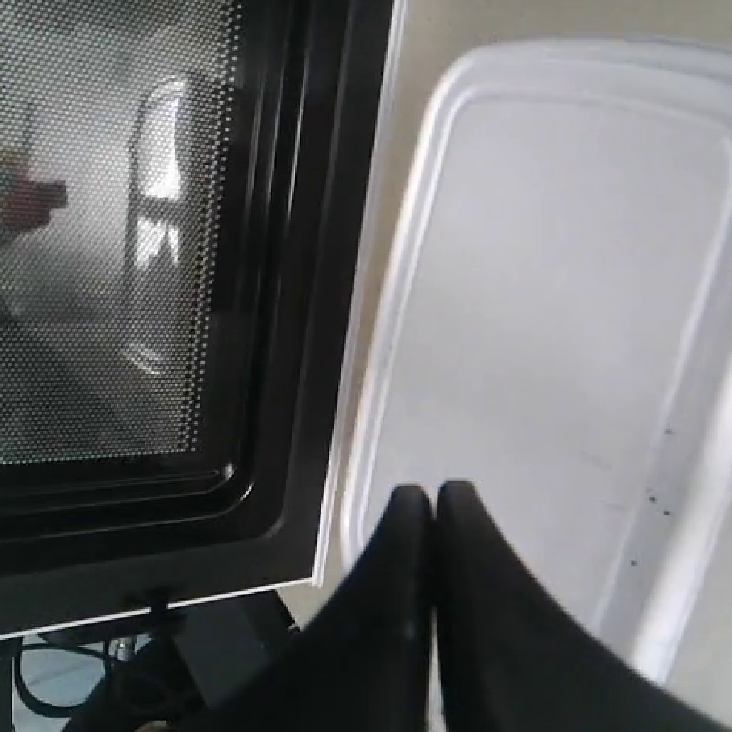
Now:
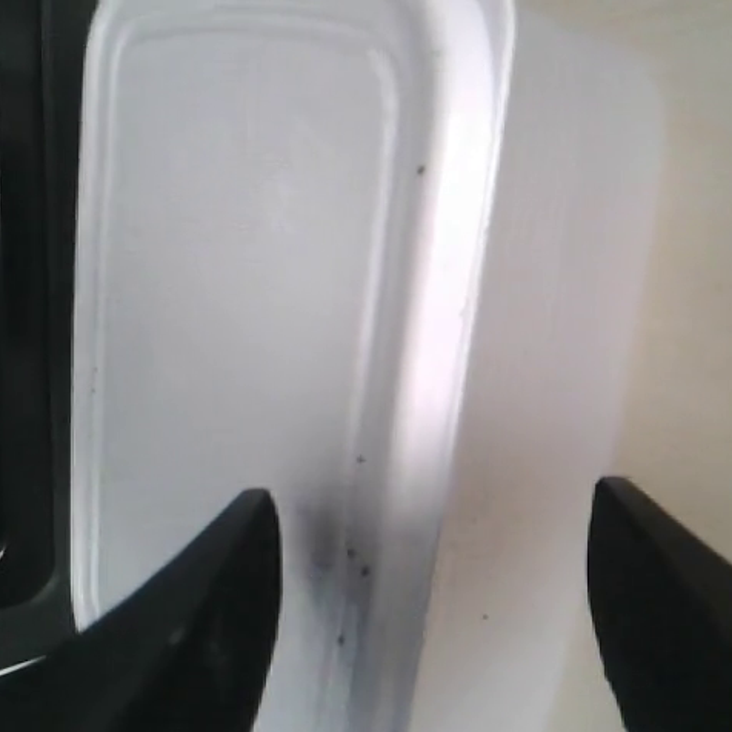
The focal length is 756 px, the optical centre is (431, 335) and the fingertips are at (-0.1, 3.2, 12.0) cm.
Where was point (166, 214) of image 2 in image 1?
[493, 234]
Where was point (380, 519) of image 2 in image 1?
[688, 477]
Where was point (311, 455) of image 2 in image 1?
[623, 427]
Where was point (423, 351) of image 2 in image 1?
out of view
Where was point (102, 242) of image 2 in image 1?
[417, 247]
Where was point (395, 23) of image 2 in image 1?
out of view
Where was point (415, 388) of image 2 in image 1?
out of view
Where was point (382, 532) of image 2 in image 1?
[688, 487]
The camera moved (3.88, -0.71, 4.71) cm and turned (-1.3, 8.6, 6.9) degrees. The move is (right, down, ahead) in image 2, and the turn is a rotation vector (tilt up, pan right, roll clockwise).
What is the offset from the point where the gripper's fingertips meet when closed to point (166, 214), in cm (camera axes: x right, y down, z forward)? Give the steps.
Match in image 1: (493, 234)
Lens distortion: small
Without the rotation = (493, 234) rotated by (1.3, -8.6, -6.9) degrees = (366, 217)
Shift in x = 366 - 166 = 200 px
Pixels from centre = 366 - 431 = -65 px
Depth = (focal length · move right - pixels from centre · move ahead) / shift = (756 · 3.88 - (-65) · 4.71) / 200 = (2933.28 - (-306.15)) / 200 = 3239.43 / 200 = 16.2 cm
Right of the camera = (x - centre x) · depth / focal length = (166 - 431) · 16.2 / 756 = -5.7 cm
Down from the camera = (y - centre y) · depth / focal length = (214 - 335) · 16.2 / 756 = -2.6 cm
Offset = (right, down, depth) - fingertips = (-5.7, -2.6, 16.2) - (-0.1, 3.2, 12.0) = (-5.6, -5.8, 4.2) cm
Would closing now pinch that exact spot? no
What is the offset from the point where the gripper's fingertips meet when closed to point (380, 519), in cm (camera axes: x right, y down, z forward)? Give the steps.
Match in image 1: (688, 477)
Lens distortion: small
Without the rotation = (688, 477) rotated by (1.3, -8.6, -6.9) degrees = (580, 430)
Shift in x = 580 - 380 = 200 px
Pixels from centre = 580 - 431 = 149 px
Depth = (focal length · move right - pixels from centre · move ahead) / shift = (756 · 3.88 - 149 · 4.71) / 200 = (2933.28 - 701.79) / 200 = 2231.49 / 200 = 11.2 cm
Right of the camera = (x - centre x) · depth / focal length = (380 - 431) · 11.2 / 756 = -0.8 cm
Down from the camera = (y - centre y) · depth / focal length = (519 - 335) · 11.2 / 756 = 2.7 cm
Offset = (right, down, depth) - fingertips = (-0.8, 2.7, 11.2) - (-0.1, 3.2, 12.0) = (-0.7, -0.5, -0.8) cm
Would closing now pinch that exact spot? yes
